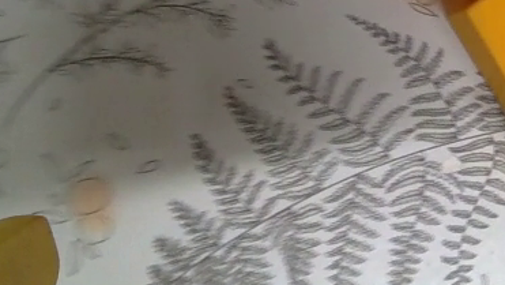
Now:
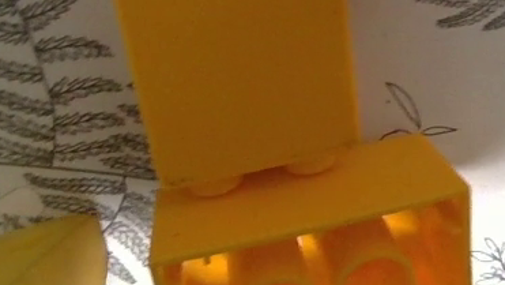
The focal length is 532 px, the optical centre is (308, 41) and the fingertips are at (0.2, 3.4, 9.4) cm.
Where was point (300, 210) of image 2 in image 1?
out of view
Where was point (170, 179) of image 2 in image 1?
out of view
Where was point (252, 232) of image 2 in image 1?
out of view
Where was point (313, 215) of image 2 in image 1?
out of view
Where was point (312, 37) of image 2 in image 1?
out of view
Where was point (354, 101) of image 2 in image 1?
out of view
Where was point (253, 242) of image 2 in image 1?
out of view
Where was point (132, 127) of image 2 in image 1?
[485, 106]
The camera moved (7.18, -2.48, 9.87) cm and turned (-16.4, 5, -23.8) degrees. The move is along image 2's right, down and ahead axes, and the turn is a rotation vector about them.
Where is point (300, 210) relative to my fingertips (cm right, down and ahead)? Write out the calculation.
In image 1: out of view, so can't triangulate
Depth ~ 7.8 cm
Right of the camera = (x - centre x) * depth / focal length = (300 - 308) * 7.8 / 532 = -0.1 cm
Down from the camera = (y - centre y) * depth / focal length = (210 - 41) * 7.8 / 532 = 2.5 cm
From the fingertips = (right, down, depth) - fingertips = (-0.1, 2.5, 7.8) - (0.2, 3.4, 9.4) = (-0.3, -0.9, -1.6) cm
If I closed now, would that point be between the fingertips? maybe
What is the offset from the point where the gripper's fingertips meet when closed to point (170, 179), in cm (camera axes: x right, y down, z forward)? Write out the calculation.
In image 1: out of view, so can't triangulate
Depth ~ 7.7 cm
Right of the camera = (x - centre x) * depth / focal length = (170 - 308) * 7.7 / 532 = -2.0 cm
Down from the camera = (y - centre y) * depth / focal length = (179 - 41) * 7.7 / 532 = 2.0 cm
From the fingertips = (right, down, depth) - fingertips = (-2.0, 2.0, 7.7) - (0.2, 3.4, 9.4) = (-2.2, -1.4, -1.7) cm
If I closed now, would that point be between the fingertips? no
